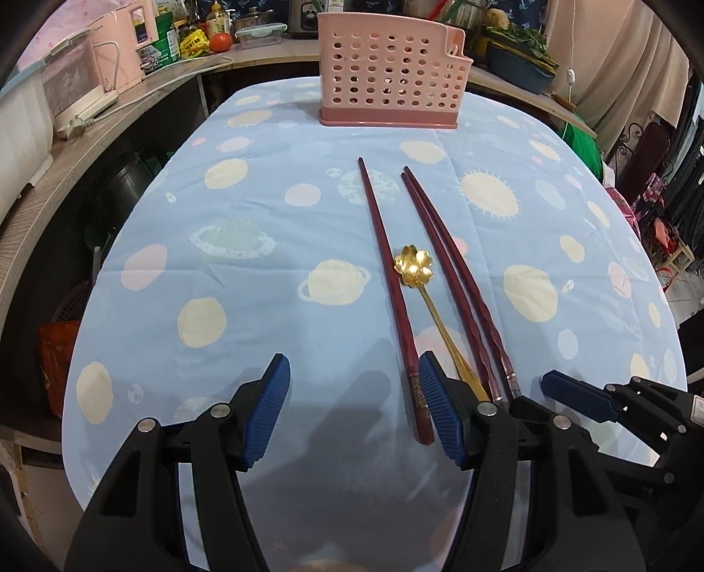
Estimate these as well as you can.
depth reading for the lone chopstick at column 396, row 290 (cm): 17
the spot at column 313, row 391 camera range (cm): 14
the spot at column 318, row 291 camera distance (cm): 17
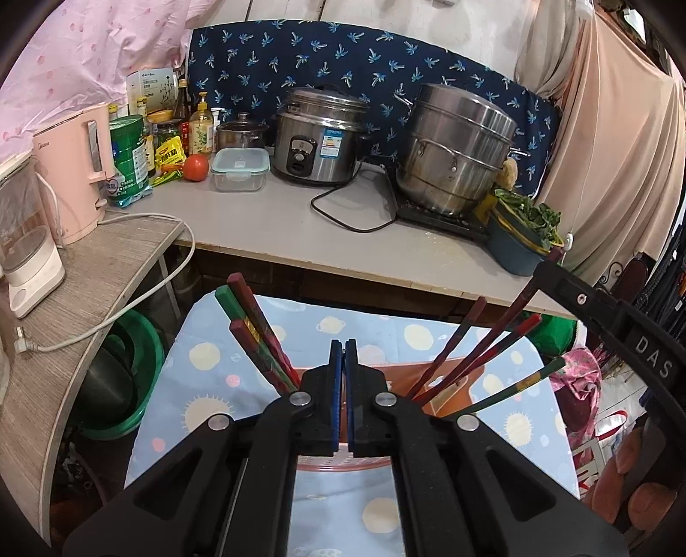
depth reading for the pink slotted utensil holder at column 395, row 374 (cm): 22
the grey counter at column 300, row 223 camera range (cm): 55
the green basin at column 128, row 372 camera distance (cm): 42
